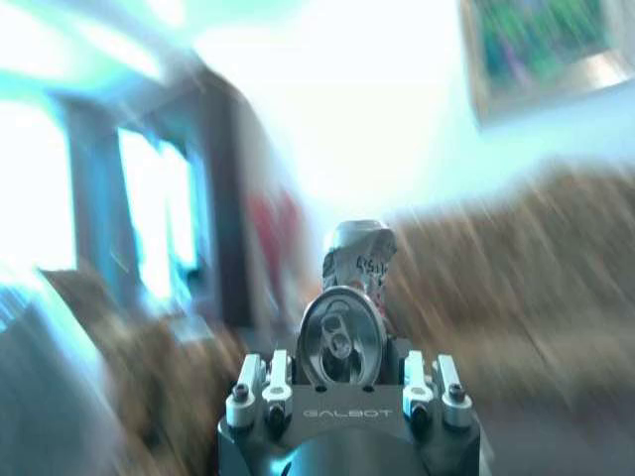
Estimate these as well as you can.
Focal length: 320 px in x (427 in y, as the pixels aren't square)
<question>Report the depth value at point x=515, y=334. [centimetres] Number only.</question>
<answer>147.4</answer>
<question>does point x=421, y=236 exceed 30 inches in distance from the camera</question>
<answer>Yes</answer>
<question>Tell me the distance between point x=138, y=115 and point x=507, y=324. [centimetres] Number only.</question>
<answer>284.2</answer>
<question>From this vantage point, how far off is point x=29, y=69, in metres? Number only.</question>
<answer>2.589</answer>
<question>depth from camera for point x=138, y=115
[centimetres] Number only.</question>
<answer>262.9</answer>
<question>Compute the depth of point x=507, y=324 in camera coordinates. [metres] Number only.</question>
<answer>1.550</answer>
